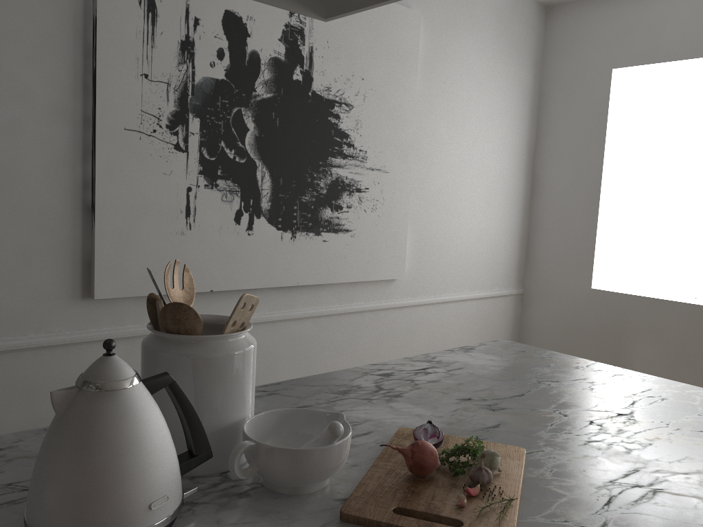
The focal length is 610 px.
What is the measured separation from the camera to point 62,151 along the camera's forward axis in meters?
2.02

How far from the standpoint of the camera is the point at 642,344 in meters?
3.37

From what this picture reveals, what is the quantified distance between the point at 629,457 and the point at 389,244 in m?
2.04

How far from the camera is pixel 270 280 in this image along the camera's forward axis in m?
2.57

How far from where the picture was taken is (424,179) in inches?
126

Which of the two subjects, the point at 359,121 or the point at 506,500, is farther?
the point at 359,121

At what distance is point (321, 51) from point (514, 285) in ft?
6.57

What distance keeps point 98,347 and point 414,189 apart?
1712 mm

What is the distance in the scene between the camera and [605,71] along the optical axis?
3481mm

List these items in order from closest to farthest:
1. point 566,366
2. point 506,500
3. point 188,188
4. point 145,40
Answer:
point 506,500
point 566,366
point 145,40
point 188,188

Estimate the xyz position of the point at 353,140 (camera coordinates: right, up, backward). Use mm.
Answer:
(11, 565, -2789)

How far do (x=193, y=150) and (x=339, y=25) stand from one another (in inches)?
35.6

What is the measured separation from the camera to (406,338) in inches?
128

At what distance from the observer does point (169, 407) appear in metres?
0.87

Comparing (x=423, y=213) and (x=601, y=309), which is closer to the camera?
(x=423, y=213)

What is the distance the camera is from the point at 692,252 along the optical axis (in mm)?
3544

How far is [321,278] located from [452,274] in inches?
38.4

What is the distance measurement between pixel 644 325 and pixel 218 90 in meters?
2.57

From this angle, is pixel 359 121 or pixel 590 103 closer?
pixel 359 121

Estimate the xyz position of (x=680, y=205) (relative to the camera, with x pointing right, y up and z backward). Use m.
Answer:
(1.94, 0.34, -3.59)

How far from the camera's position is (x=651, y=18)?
10.8ft

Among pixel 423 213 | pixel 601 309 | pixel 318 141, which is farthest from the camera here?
pixel 601 309

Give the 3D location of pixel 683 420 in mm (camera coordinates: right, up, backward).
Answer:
(677, -321, -1242)
